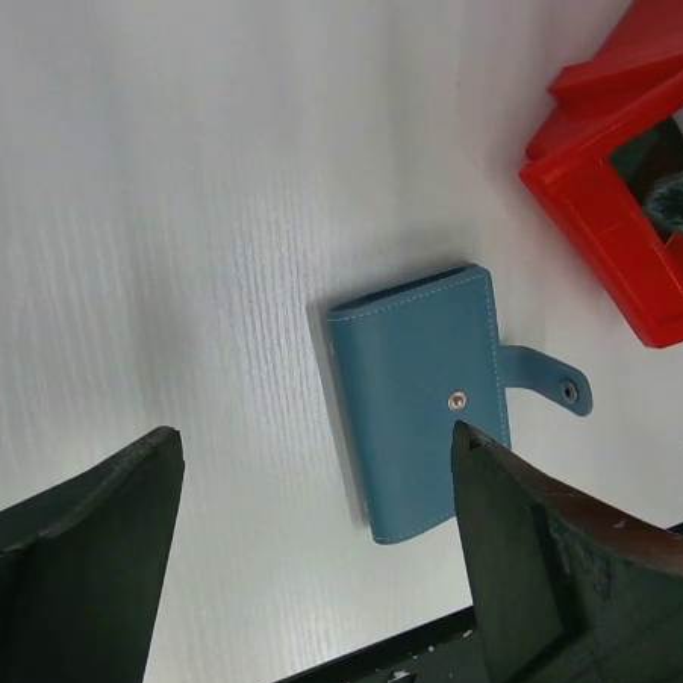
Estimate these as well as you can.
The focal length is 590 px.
Projected onto the approach axis, the distance from the fingertips to the red tray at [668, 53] comes to 0.141 m.
The card holder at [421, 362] is at a depth of 0.240 m.
To line the gripper up with the red tray, it needs to move 0.126 m right.
To grasp the card holder, the jaws have to slide right.
